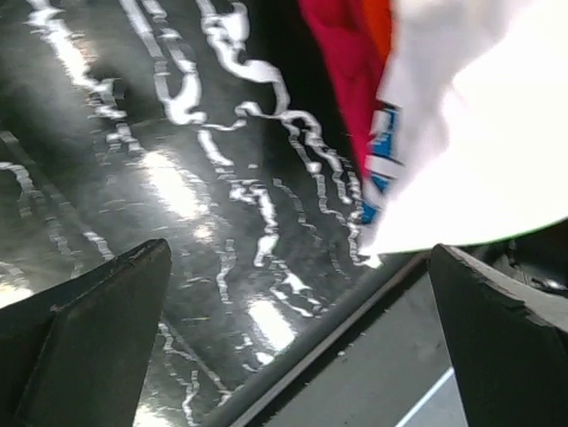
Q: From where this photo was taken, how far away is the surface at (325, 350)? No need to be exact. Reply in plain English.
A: Around 35 centimeters.
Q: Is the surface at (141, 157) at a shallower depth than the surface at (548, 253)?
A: Yes
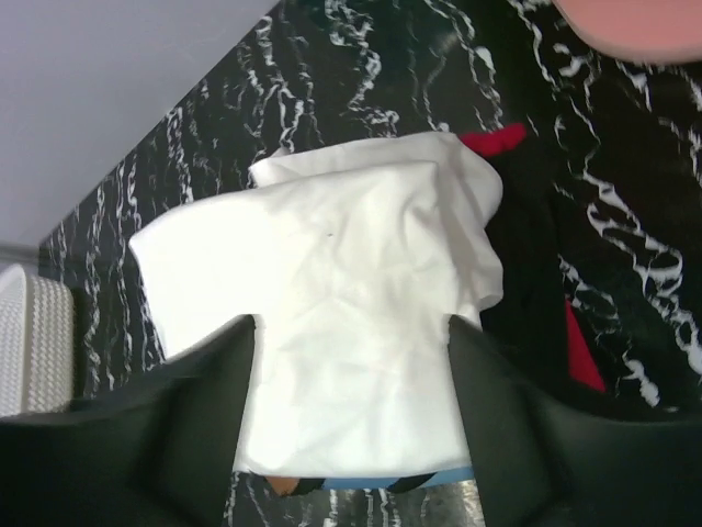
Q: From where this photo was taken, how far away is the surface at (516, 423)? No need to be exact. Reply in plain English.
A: Around 8 centimeters.
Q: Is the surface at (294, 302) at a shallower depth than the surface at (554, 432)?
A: No
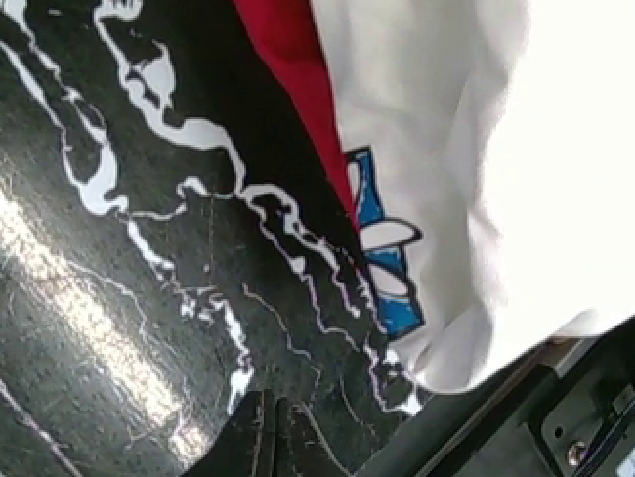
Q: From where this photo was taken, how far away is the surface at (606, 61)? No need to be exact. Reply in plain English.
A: Around 21 centimeters.
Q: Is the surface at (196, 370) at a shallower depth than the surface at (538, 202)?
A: No
